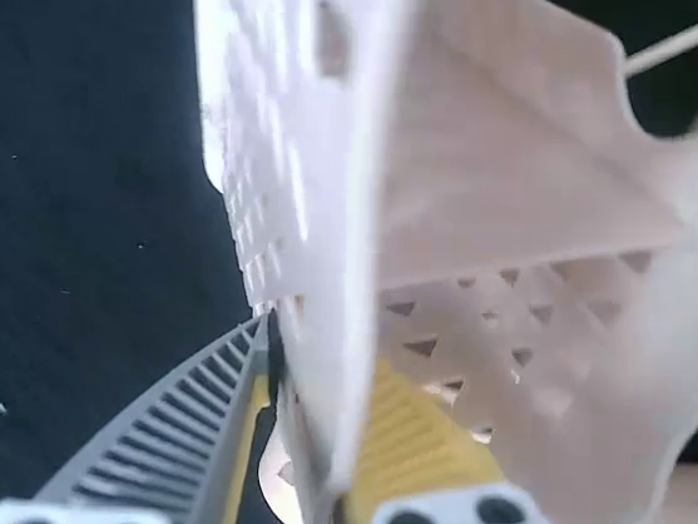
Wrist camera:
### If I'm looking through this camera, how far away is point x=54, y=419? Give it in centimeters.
27.5 centimeters

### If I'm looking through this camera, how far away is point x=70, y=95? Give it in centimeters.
24.5 centimeters

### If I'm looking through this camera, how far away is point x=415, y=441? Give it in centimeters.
9.2 centimeters

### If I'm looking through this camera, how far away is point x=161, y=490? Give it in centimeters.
8.1 centimeters

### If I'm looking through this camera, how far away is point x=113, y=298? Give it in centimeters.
26.1 centimeters

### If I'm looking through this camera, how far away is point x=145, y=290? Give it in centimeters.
25.9 centimeters

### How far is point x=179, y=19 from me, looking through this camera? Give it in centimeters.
23.6 centimeters

